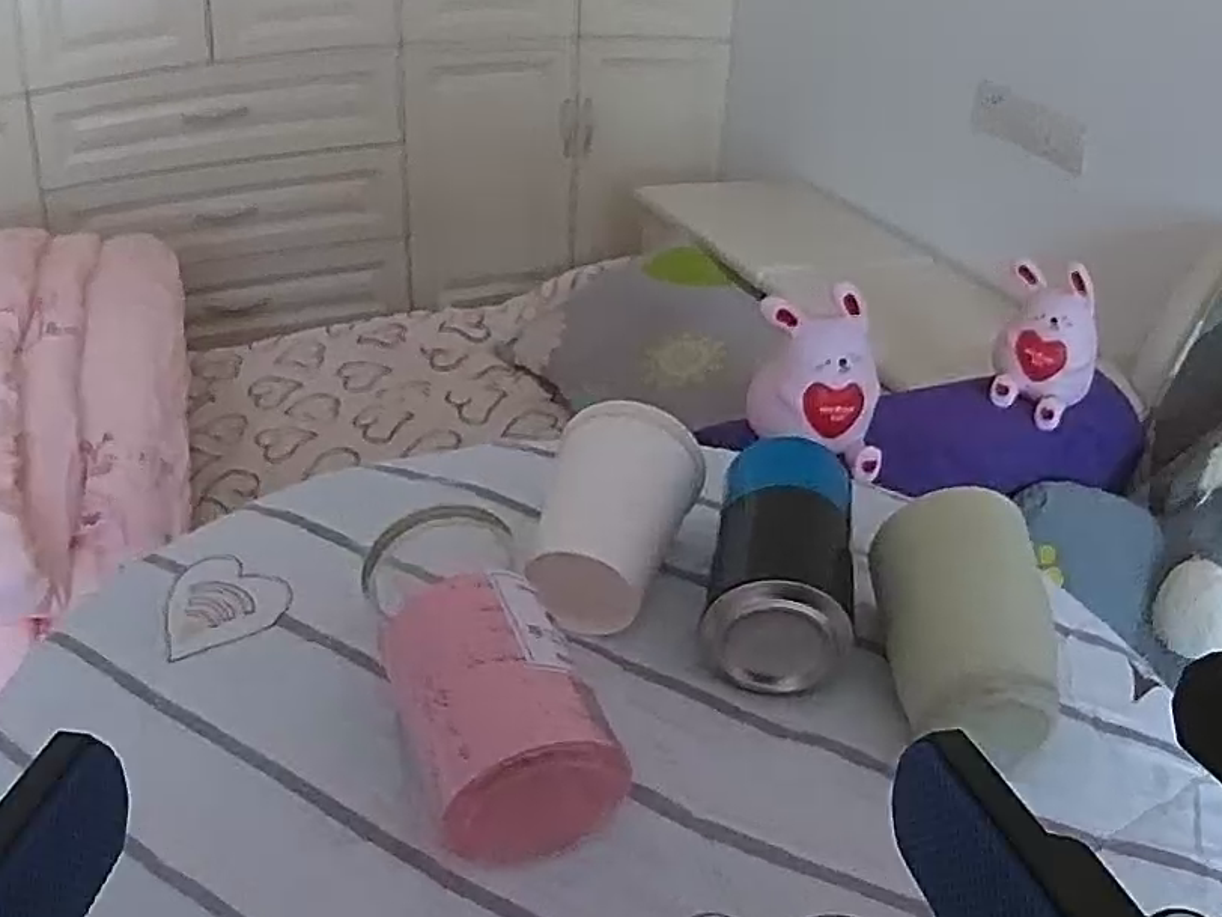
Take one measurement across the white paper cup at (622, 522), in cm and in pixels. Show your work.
Actual span ≈ 5.8 cm
Endpoints: (548, 494), (671, 541)
Span in the image = sqrt((671 - 548)^2 + (541 - 494)^2) = 132 px
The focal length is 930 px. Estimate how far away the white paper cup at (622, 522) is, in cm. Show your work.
Distance from the camera = focal length * actual span / span in the image = 930 * 5.8 / 132 = 40.9 cm
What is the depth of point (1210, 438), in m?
0.736
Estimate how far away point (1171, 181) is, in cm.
97.6
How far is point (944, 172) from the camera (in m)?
1.433
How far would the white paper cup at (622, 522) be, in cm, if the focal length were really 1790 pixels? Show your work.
Distance from the camera = focal length * actual span / span in the image = 1790 * 5.8 / 132 = 78.7 cm
